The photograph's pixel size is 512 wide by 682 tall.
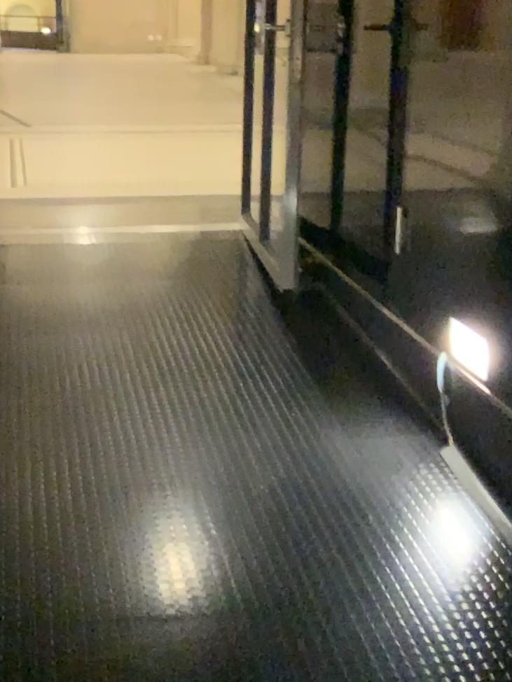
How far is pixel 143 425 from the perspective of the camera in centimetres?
349

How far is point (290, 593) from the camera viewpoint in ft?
8.76

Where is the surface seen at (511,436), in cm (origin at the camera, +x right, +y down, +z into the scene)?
(68, 25, 308)

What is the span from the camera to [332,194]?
434 centimetres

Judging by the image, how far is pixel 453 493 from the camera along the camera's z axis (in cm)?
316

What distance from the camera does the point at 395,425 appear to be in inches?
143

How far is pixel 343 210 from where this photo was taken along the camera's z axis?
4342 millimetres

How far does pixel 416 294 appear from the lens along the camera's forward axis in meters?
3.87

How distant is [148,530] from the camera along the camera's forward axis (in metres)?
2.90

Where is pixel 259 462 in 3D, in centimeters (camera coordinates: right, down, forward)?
(1, 35, 330)

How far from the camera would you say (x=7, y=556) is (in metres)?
2.75

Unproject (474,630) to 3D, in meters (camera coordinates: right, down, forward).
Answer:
(0.48, 0.64, 2.57)
